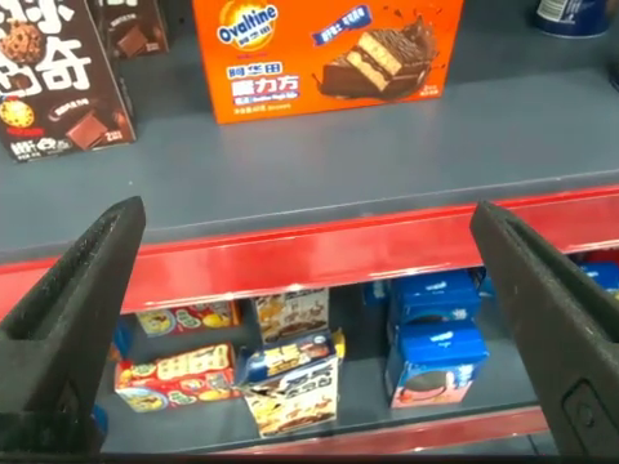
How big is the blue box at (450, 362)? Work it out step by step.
Actual size ≈ 12.0 cm
Opposite edges: (387, 368), (485, 359)
Size in pixels = √((485 − 387)² + (368 − 359)²) = 98 px
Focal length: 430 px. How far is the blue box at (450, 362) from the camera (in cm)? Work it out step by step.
Depth = focal length × actual size ÷ size in pixels = 430 × 12.0 ÷ 98 = 52.7 cm
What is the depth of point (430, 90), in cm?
33.1
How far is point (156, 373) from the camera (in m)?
0.542
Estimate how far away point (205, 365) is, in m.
0.538
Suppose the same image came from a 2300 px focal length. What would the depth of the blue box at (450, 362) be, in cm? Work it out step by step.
Depth = focal length × actual size ÷ size in pixels = 2300 × 12.0 ÷ 98 = 281.6 cm
